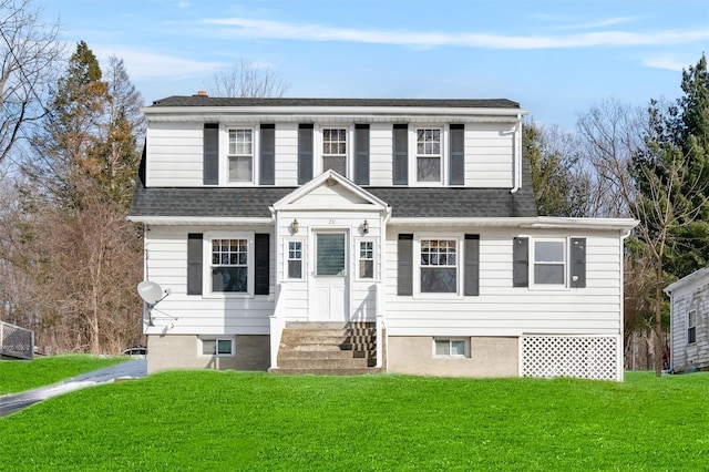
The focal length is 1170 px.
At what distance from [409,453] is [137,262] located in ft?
104

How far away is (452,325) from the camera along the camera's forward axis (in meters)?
26.7

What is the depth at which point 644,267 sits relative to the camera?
48.6 meters

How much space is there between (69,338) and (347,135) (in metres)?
25.5

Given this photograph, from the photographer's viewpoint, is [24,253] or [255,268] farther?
[24,253]

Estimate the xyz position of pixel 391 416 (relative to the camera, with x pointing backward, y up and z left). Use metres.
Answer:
(-18.16, -2.80, -0.58)

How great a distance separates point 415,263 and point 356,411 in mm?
8597

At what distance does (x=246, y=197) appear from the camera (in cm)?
2700

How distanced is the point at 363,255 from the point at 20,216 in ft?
96.1

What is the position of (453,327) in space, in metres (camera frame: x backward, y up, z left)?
(-26.67, -2.09, -2.26)

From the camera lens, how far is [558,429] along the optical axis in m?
17.3

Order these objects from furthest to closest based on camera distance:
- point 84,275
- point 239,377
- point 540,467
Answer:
point 84,275 → point 239,377 → point 540,467

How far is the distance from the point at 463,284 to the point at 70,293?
2492 cm

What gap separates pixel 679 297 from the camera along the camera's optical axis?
39625 millimetres

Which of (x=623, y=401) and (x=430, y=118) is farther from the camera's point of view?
(x=430, y=118)

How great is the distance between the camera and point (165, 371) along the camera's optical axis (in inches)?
955

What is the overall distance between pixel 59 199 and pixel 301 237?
26.6m

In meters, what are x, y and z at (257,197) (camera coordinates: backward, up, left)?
(-27.00, 0.88, 2.24)

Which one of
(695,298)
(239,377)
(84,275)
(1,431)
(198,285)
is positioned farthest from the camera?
(84,275)

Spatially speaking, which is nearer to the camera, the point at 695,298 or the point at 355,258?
the point at 355,258

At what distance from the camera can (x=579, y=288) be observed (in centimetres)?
2692

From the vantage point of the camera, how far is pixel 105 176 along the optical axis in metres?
50.0

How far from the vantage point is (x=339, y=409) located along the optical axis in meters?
18.8
